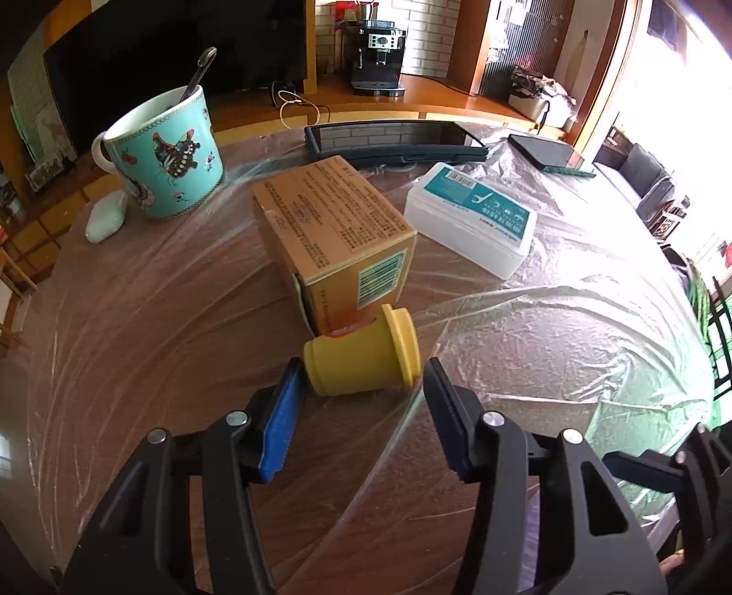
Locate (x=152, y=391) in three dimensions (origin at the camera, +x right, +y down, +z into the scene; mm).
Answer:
(-109, 48, 109)

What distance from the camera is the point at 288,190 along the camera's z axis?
10.2 centimetres

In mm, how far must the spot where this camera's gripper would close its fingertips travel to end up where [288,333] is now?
40

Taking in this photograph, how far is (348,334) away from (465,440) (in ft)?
0.19

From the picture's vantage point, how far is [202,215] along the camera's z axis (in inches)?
6.66

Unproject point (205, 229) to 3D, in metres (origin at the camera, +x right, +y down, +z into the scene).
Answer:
(-0.105, -0.046, 0.163)

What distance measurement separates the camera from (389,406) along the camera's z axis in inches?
4.61

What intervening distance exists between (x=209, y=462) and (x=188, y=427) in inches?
2.63

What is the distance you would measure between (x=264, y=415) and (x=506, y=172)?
26.7 centimetres

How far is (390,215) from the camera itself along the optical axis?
0.10 m

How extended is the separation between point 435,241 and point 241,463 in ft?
0.50

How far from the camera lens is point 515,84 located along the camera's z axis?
1.00 m

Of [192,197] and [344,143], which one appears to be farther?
[344,143]

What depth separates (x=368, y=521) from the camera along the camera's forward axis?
90mm

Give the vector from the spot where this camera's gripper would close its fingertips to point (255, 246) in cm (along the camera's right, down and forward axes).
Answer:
(-6.4, -6.5, 2.6)

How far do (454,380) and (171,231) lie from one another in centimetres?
20.2

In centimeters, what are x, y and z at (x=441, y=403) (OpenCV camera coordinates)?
(2.7, 3.6, 8.9)

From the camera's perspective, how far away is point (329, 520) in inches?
3.52

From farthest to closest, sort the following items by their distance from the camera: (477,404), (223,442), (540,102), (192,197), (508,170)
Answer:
(540,102) → (508,170) → (192,197) → (477,404) → (223,442)

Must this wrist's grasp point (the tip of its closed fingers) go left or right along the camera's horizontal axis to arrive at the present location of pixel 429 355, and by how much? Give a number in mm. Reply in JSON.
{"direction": "right", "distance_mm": 32}

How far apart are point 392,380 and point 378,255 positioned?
0.05 meters

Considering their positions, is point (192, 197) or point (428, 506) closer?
point (428, 506)

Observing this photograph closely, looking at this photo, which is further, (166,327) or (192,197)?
(192,197)

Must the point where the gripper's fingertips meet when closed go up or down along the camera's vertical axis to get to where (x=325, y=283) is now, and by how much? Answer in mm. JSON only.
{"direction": "up", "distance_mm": 39}

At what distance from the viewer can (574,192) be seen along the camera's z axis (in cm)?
22.6

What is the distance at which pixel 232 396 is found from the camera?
11.4 cm

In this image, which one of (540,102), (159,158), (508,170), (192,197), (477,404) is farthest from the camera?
(540,102)
